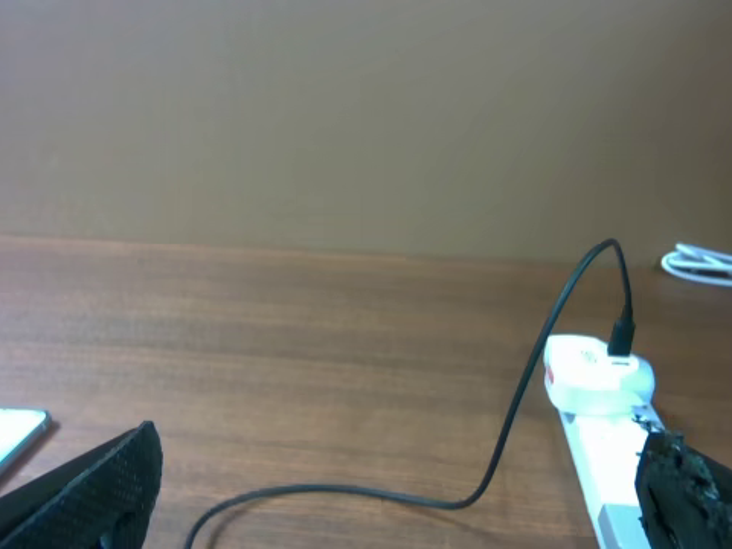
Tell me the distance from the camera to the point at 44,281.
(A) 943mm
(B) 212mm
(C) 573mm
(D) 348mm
(C) 573mm
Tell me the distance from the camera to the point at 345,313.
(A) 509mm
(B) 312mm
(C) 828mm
(A) 509mm
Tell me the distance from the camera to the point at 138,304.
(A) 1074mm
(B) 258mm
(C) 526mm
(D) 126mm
(C) 526mm
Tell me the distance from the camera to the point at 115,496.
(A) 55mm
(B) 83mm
(B) 83mm
